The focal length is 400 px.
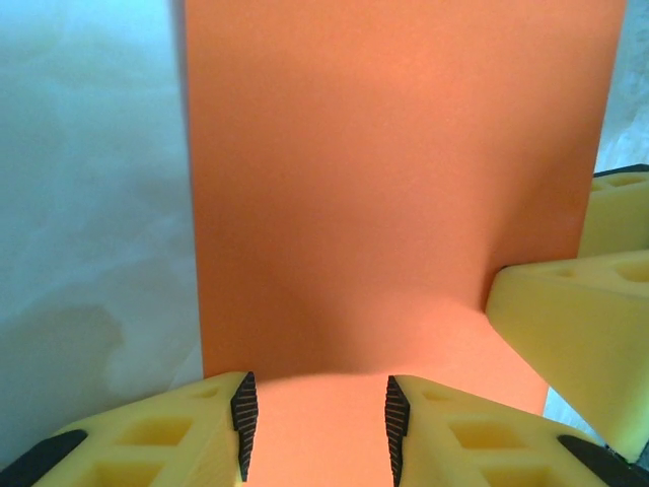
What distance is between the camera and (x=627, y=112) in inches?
8.73

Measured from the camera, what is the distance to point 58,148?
0.06 metres

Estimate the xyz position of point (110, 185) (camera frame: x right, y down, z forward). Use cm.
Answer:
(-3.6, -1.1, 6.9)

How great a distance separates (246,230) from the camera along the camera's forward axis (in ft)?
0.28

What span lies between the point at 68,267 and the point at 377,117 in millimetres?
69

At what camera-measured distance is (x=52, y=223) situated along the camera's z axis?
6.4cm

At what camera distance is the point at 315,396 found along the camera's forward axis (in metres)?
0.10

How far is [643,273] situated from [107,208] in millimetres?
110

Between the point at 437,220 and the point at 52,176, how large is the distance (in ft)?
0.28

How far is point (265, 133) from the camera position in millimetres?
81

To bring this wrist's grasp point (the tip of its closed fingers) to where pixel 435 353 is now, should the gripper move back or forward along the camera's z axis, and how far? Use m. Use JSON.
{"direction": "forward", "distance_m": 0.024}

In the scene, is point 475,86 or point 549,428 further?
point 475,86

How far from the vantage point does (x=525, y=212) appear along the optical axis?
114 mm

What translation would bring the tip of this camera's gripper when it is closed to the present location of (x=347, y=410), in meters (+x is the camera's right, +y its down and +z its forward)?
(0.007, 0.011, 0.017)

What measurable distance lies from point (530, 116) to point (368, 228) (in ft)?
0.19

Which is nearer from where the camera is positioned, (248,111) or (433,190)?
(248,111)

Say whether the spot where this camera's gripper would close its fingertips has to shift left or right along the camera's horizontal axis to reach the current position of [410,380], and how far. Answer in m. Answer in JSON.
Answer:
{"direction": "right", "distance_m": 0.019}

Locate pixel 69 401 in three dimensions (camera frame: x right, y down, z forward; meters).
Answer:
(-0.045, 0.028, 0.071)

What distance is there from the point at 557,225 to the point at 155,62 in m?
0.12

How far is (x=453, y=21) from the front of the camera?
0.298 feet

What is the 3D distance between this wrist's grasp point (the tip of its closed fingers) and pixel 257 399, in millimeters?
15

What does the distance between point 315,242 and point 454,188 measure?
41mm

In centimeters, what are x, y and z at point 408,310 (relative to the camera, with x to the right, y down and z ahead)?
(2.5, 1.7, 10.9)

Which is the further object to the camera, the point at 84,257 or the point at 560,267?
the point at 560,267

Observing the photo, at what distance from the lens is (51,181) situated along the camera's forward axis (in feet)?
0.21
